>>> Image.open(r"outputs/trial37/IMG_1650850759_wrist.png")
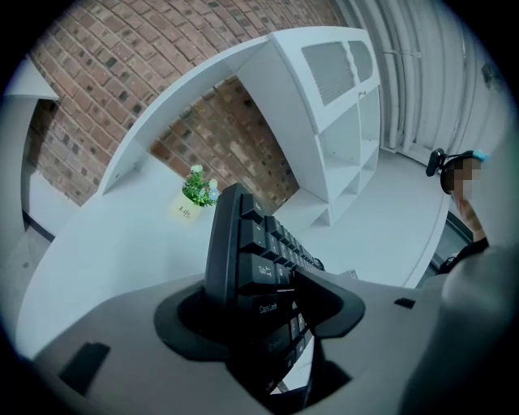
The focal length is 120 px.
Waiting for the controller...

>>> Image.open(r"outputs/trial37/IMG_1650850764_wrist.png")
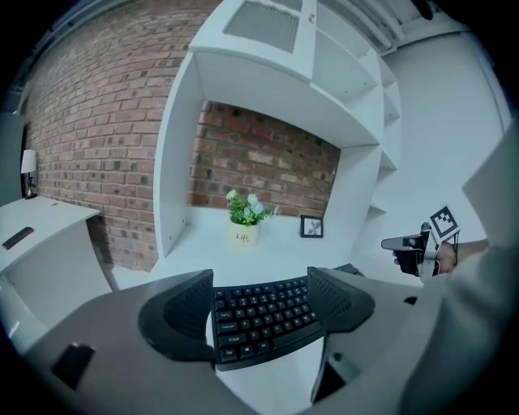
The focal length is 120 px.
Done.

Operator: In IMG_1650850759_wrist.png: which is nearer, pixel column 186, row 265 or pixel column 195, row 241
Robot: Pixel column 186, row 265 sits closer.
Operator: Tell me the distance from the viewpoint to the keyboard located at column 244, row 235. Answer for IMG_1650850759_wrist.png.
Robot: About 8.4 cm.
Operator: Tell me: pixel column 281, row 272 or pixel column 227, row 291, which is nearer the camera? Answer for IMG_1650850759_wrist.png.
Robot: That would be pixel column 227, row 291.
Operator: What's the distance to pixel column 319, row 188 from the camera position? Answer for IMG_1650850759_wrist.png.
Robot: Roughly 58.6 cm.
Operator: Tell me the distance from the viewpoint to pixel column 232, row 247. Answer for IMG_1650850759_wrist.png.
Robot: Roughly 7.9 cm.
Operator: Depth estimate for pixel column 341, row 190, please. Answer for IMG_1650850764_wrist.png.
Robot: The depth is 55.6 cm.
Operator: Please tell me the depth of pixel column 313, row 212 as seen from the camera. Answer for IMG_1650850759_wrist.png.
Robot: Its depth is about 64.0 cm.
